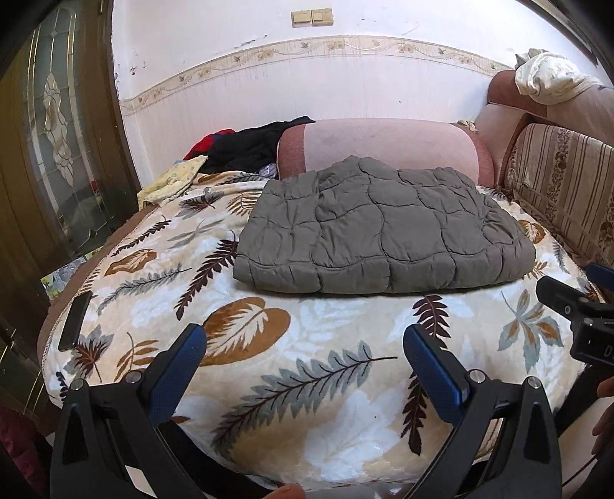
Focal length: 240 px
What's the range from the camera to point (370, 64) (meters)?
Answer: about 0.715 meters
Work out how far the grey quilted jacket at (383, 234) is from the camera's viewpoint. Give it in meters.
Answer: about 0.312 meters
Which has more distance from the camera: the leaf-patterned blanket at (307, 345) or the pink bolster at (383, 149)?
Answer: the pink bolster
